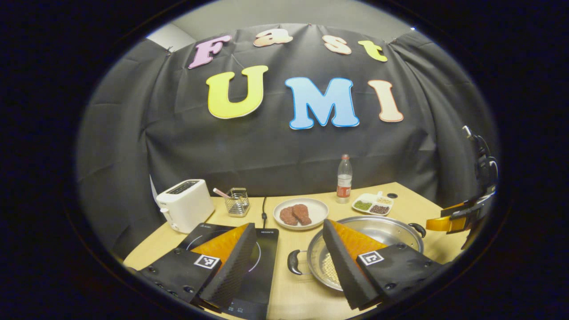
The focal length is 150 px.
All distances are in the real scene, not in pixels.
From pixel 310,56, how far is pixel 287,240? 37.9 inches
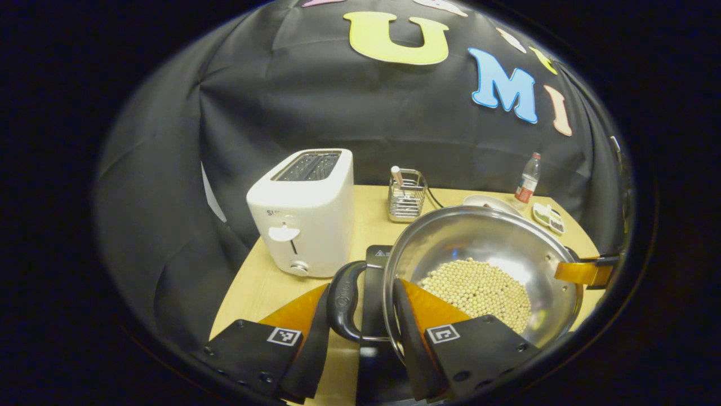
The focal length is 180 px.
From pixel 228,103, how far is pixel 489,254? 30.1 inches
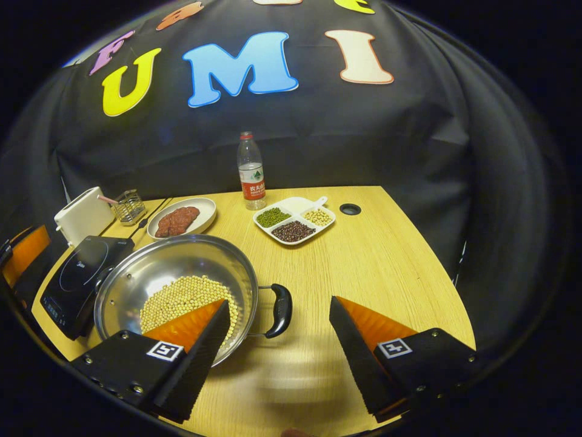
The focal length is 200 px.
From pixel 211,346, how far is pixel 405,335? 4.6 inches
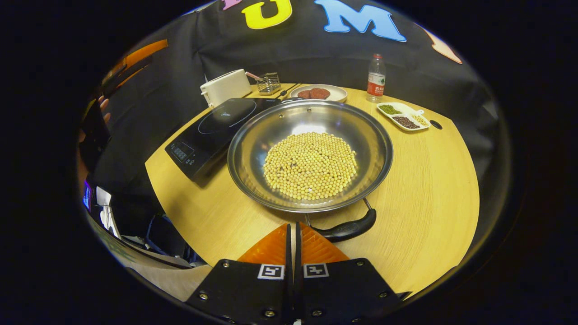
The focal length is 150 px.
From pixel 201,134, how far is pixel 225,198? 8.4 inches
